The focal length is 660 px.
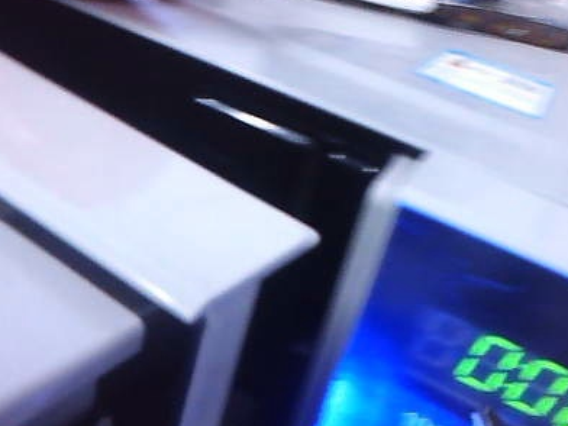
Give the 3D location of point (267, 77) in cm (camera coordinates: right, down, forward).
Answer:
(-0.5, -3.7, 17.8)

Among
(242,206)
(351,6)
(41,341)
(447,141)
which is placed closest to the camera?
(41,341)

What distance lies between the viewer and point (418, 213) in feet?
0.438

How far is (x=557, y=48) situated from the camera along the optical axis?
0.323 m

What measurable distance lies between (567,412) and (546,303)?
0.023 metres

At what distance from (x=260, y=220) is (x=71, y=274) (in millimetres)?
35

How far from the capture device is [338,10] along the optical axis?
0.911 feet

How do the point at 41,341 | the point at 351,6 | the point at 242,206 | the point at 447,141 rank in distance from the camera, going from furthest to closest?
the point at 351,6, the point at 447,141, the point at 242,206, the point at 41,341

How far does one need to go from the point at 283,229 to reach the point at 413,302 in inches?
1.43

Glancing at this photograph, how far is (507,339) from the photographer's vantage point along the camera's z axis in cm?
13.1

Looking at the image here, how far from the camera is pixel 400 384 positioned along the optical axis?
146 mm

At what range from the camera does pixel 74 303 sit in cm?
9.3

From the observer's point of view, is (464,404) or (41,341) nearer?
(41,341)

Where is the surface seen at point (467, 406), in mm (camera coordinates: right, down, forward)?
(39, 41, 140)

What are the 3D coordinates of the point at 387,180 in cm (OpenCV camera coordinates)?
(2.3, -0.7, 14.6)

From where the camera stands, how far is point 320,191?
0.559ft

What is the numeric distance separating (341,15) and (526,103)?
90mm

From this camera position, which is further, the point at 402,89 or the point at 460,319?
the point at 402,89

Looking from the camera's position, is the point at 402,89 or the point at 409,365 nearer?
the point at 409,365

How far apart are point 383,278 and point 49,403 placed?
0.244 feet

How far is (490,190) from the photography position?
0.498 ft

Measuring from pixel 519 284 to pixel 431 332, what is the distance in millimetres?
22

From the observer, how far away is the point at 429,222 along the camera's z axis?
132mm
